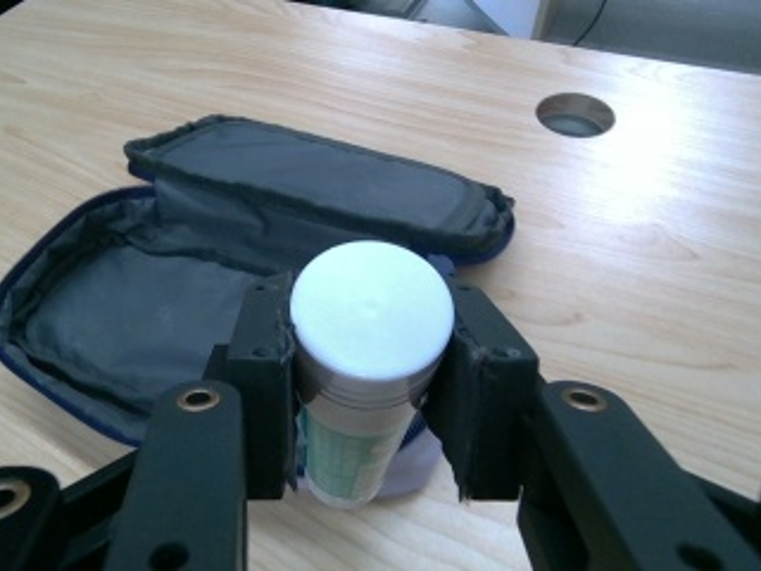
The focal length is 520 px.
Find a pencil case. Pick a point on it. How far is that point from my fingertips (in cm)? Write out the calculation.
Where the fingertips would meet: at (357, 324), depth ≈ 11.2 cm
Pencil case: at (117, 300), depth ≈ 27.3 cm
Ahead = object depth - fingertip depth = 27.3 - 11.2 = 16.1 cm
Right of the fingertips ≈ -11.4 cm
Down from the fingertips ≈ -0.1 cm
Total distance = √(ahead² + right² + down²) = √(16.1² + (-11.4)² + (-0.1)²) = 19.7 cm
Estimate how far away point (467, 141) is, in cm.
34.2
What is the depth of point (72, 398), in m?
0.217
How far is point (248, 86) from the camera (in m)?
0.404
